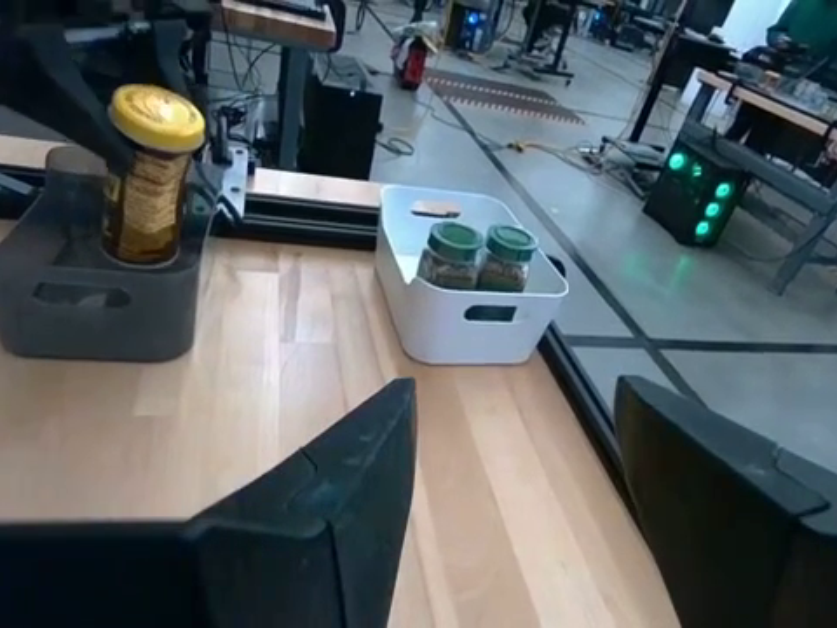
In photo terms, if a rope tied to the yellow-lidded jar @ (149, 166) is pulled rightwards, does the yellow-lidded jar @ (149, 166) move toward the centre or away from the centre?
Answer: toward the centre
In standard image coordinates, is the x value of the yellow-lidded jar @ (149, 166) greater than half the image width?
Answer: no
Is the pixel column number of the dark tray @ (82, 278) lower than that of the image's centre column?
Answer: yes
